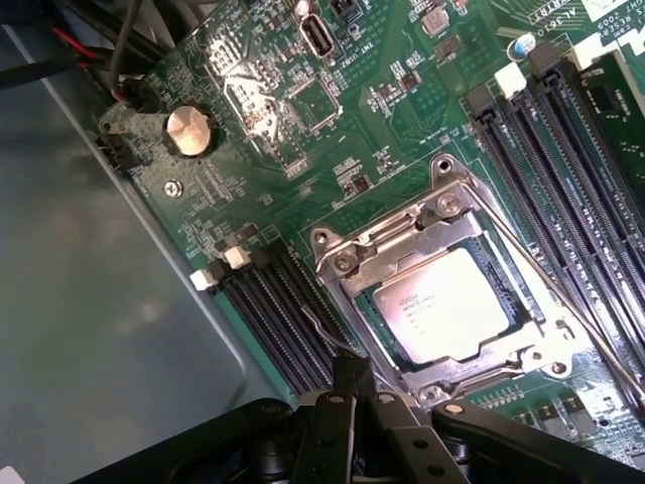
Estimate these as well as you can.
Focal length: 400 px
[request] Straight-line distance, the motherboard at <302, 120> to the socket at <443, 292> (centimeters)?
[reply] 8.7
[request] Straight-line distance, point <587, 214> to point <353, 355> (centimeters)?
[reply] 10.5
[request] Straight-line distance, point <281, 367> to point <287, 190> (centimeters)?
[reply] 8.5
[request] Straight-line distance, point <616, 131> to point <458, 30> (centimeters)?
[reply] 6.0
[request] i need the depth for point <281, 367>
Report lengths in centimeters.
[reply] 18.9
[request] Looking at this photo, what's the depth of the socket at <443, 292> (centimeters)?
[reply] 15.4
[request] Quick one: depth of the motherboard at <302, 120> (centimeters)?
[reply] 15.5
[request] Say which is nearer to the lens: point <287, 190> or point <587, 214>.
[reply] point <587, 214>
